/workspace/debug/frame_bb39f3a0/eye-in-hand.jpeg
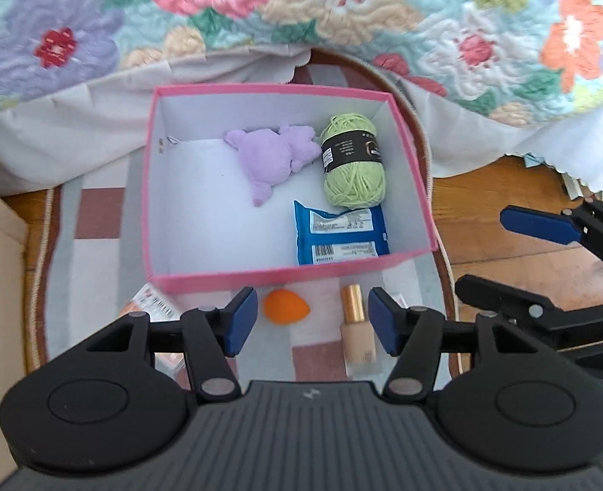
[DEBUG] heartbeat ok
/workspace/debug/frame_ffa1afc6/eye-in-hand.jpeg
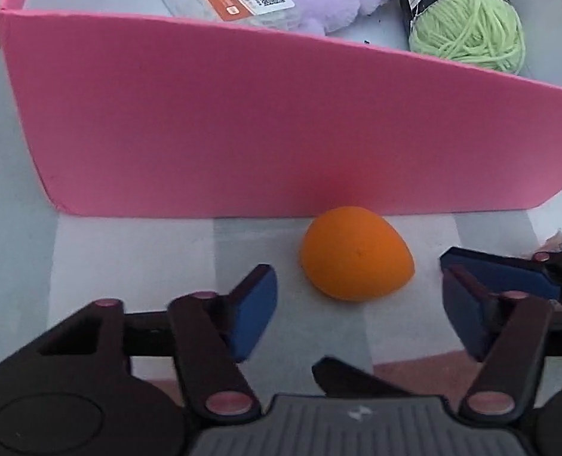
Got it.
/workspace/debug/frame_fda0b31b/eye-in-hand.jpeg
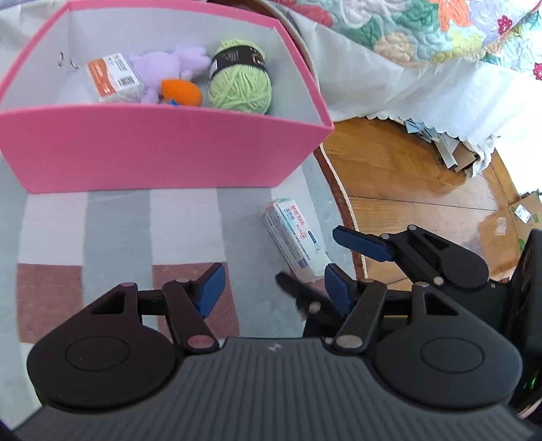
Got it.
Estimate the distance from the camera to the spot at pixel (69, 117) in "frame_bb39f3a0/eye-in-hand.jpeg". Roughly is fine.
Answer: Around 28 centimetres
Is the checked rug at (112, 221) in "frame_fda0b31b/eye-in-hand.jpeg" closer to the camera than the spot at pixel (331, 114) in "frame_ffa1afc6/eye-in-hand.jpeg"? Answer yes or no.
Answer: No
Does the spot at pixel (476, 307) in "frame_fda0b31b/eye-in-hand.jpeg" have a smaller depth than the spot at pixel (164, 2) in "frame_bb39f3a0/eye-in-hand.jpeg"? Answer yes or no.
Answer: Yes
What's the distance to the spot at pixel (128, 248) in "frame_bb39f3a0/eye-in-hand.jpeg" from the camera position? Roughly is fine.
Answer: Around 34 centimetres
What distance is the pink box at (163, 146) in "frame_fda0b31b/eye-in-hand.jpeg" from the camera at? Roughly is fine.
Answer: Around 17 centimetres
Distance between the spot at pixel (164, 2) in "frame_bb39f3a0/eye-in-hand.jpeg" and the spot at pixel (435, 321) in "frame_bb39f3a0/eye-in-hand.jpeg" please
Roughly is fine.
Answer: Around 37 centimetres
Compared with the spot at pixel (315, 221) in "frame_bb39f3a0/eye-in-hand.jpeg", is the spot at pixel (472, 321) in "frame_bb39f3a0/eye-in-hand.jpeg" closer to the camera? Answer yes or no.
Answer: No
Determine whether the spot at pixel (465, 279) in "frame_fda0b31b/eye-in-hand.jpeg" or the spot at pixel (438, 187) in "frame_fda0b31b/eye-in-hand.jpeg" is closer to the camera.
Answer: The spot at pixel (465, 279) in "frame_fda0b31b/eye-in-hand.jpeg"
